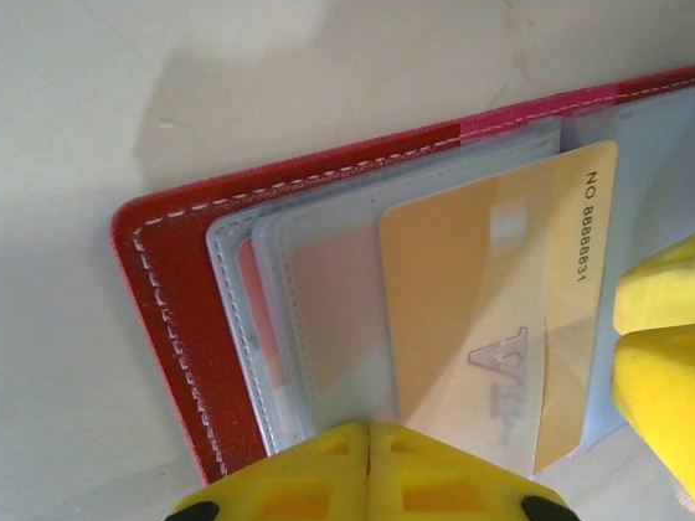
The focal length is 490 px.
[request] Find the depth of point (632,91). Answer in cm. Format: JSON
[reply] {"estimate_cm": 10.4}
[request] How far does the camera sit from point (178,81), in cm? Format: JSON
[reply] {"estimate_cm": 6.7}
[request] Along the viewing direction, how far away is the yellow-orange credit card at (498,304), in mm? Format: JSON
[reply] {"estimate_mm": 100}
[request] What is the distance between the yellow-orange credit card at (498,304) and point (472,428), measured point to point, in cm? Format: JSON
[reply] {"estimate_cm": 3.1}
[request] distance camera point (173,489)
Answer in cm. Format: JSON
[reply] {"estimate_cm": 9.0}
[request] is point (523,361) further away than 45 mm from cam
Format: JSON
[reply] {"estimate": true}
